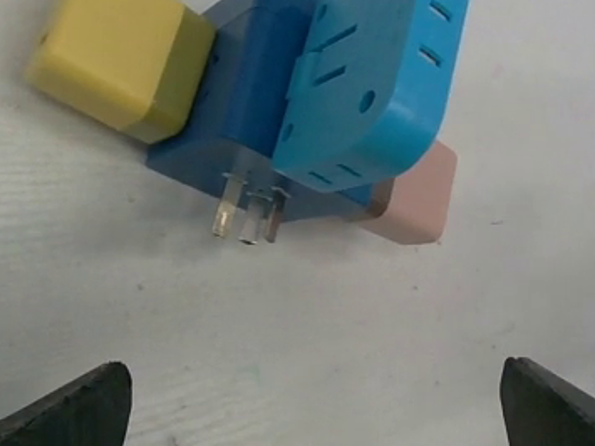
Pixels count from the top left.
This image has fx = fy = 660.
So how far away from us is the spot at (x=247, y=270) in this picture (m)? About 0.255 metres from the camera.
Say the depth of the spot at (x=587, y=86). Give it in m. The camera is 0.407 metres from the spot at (x=587, y=86).
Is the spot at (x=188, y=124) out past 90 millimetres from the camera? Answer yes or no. Yes.
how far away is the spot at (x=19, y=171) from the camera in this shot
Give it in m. 0.212 metres.
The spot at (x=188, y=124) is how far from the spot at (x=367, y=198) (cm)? They're about 6.3 centimetres apart.
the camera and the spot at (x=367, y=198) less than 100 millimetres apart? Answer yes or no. No.
